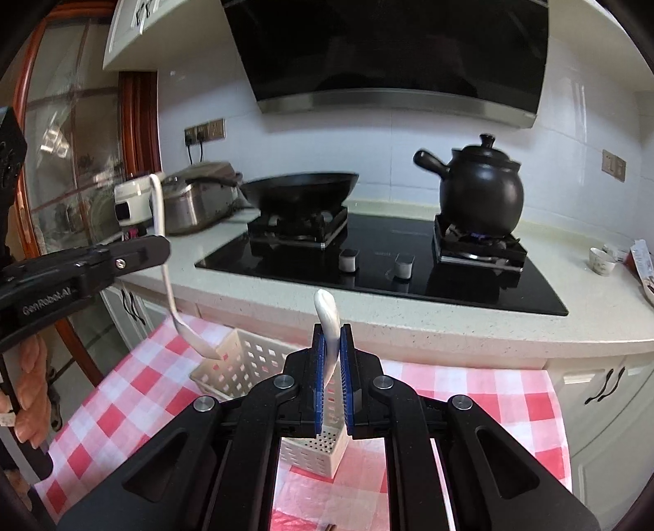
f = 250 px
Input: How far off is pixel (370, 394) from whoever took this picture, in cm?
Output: 7.7 cm
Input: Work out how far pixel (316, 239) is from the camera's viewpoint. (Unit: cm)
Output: 58.8 cm
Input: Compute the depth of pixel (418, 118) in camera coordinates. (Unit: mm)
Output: 696 mm
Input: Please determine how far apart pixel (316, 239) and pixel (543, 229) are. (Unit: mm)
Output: 827 mm
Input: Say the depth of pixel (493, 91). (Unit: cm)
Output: 46.8 cm
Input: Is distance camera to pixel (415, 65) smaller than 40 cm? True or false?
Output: false
